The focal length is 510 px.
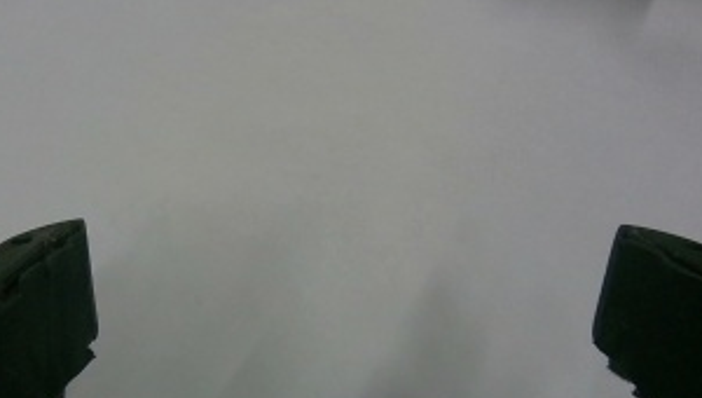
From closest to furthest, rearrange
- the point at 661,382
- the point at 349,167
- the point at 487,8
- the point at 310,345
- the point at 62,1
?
1. the point at 661,382
2. the point at 310,345
3. the point at 349,167
4. the point at 62,1
5. the point at 487,8

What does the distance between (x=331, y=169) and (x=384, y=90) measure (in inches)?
1.95

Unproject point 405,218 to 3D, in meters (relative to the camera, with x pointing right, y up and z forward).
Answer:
(0.018, -0.007, 0.175)

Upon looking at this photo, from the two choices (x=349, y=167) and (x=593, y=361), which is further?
(x=349, y=167)

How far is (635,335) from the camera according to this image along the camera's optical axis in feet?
0.274

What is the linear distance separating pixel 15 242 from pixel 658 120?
0.795ft

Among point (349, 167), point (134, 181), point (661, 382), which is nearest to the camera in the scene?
point (661, 382)

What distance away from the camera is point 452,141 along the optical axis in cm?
20.0

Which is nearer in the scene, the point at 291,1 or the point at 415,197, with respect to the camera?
the point at 415,197

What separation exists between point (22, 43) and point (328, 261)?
0.490 feet

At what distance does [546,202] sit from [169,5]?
174 mm

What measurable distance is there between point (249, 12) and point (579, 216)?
15.8 centimetres

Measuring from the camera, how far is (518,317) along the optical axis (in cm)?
16.1

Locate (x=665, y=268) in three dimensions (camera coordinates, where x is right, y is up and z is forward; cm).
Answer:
(4.6, -1.0, 7.9)

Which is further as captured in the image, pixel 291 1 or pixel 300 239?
pixel 291 1

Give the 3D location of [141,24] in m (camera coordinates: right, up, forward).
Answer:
(-0.088, 0.073, 0.208)

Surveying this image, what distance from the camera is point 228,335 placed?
0.138 meters

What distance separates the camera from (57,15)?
0.202 m

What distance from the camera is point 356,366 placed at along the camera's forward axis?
14.1cm

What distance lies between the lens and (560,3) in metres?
0.273

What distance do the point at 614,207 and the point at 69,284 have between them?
185 mm

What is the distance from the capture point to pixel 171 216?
157 mm

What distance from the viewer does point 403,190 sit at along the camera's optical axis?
18.1 centimetres
